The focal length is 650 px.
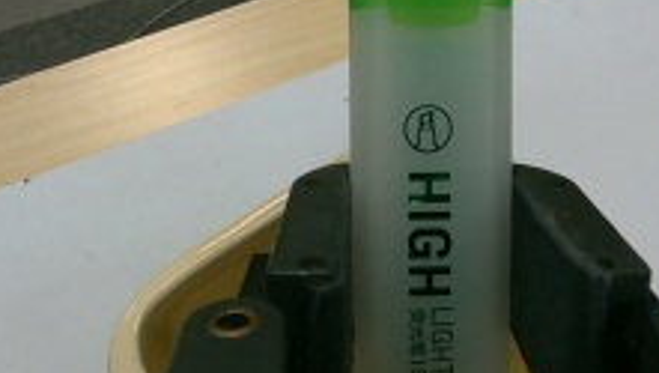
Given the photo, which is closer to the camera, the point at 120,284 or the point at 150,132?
the point at 120,284

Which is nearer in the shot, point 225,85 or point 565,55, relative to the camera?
point 565,55

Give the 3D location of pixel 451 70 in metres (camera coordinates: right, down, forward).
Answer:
(0.017, -0.016, 0.086)

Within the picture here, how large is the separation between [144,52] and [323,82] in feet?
0.40

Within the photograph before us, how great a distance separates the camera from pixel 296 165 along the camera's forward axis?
0.29m

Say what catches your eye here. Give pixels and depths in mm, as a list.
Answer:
- green highlighter (430,249): 89 mm

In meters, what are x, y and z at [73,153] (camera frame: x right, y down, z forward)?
(-0.129, -0.017, 0.336)

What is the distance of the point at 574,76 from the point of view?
0.998 ft

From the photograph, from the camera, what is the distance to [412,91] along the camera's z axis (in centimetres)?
8.7

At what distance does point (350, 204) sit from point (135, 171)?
0.726 ft

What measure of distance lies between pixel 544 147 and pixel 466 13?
8.24 inches

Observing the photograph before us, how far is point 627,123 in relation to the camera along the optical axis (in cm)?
28.3

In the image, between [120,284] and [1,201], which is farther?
[1,201]

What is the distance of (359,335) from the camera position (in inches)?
3.70

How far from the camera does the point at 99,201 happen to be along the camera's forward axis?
0.29 metres

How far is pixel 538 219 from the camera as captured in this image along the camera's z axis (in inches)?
3.36

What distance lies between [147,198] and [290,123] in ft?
0.24

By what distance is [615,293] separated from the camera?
72 mm
